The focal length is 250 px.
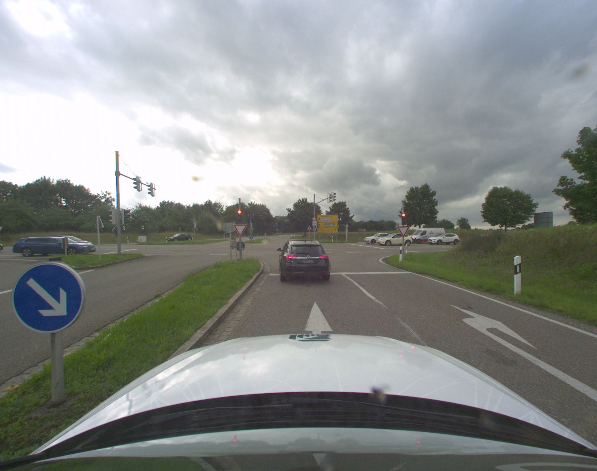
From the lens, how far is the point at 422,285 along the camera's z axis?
796cm

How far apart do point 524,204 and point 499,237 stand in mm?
48868

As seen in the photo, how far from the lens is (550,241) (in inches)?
377

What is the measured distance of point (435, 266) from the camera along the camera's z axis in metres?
12.6

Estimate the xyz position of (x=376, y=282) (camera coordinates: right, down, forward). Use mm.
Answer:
(2690, 1606, 8623)

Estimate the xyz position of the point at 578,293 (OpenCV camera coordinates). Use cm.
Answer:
(744, 151, 648)

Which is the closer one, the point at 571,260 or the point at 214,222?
the point at 571,260

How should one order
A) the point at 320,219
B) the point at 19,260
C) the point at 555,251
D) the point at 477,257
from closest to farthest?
the point at 555,251 < the point at 477,257 < the point at 19,260 < the point at 320,219

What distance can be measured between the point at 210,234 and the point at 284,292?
207ft

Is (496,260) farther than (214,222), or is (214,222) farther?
(214,222)

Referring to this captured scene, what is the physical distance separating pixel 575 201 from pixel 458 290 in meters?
13.7

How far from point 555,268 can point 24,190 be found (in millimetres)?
81052

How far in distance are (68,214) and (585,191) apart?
74.2 meters

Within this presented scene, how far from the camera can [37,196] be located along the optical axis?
2157 inches

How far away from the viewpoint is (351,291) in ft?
23.5

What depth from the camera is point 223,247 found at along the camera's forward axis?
30.2m

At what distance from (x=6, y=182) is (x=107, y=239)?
93.9 ft

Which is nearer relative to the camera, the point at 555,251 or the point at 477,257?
the point at 555,251

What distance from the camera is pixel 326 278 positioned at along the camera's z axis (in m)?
8.56

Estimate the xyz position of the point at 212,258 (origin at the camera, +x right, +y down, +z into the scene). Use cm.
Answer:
(-623, 163, 1876)

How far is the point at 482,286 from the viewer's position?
7.26 m

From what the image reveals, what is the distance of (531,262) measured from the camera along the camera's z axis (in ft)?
31.2

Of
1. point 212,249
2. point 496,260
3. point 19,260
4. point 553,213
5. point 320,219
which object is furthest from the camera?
point 553,213
